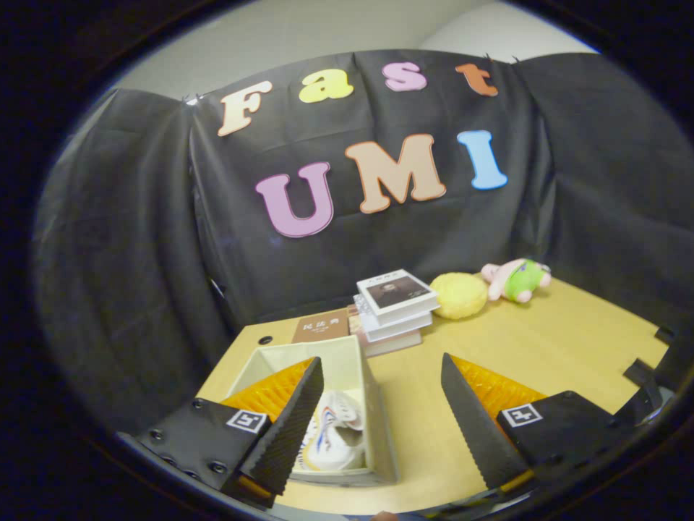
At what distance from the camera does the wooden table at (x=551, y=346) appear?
35.2 centimeters.

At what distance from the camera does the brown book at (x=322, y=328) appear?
67.6 centimeters.

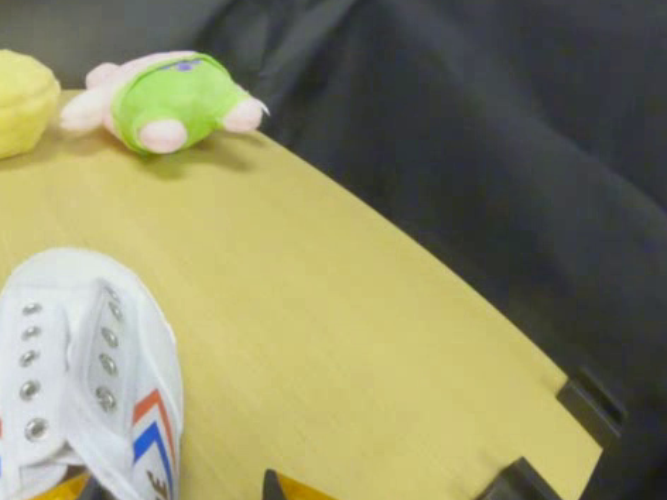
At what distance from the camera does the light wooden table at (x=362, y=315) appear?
34.2 centimeters.

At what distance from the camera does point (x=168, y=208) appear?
37.9 centimeters.

